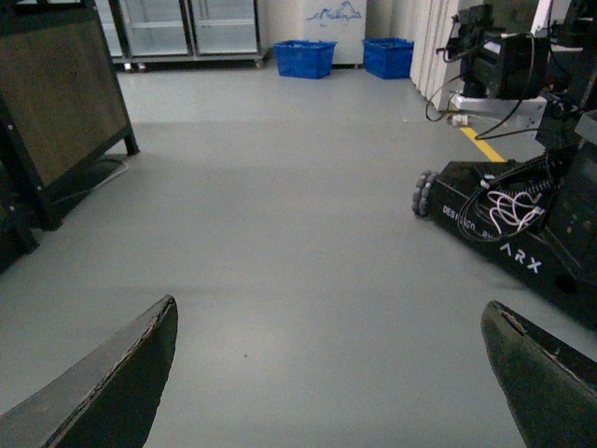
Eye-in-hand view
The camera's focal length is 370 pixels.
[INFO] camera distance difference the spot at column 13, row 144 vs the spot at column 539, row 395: 96.8 centimetres
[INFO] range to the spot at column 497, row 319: 9.3 centimetres
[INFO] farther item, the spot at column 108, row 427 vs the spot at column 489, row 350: the spot at column 489, row 350
